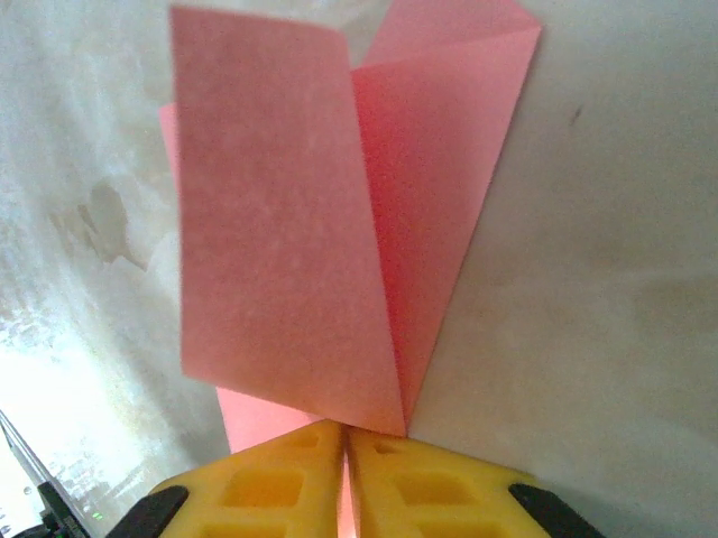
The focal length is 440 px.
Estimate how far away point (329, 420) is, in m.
0.086
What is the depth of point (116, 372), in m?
0.188
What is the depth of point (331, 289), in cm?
7.1
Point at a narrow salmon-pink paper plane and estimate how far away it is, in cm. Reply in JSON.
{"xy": [332, 185], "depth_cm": 6.4}
